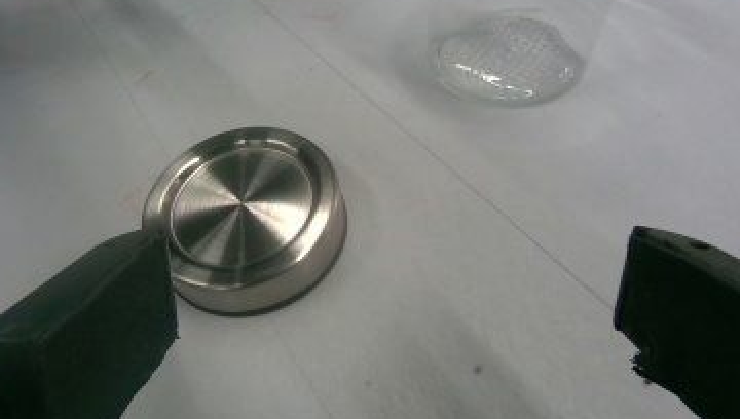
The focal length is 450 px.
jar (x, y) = 508,56
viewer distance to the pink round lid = not found
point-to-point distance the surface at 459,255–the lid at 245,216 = 7.7 cm
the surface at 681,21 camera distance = 23.1 cm
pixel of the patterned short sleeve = not found
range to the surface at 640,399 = 13.0 cm
